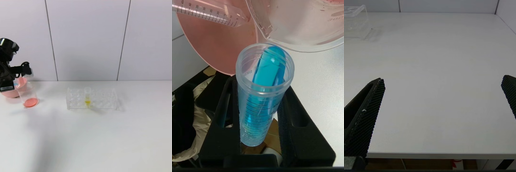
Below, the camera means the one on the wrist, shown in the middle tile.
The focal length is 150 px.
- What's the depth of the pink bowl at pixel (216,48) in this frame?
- About 26.1 centimetres.
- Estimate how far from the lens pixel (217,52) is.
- About 25.8 centimetres.
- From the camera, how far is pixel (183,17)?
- About 22.7 centimetres.
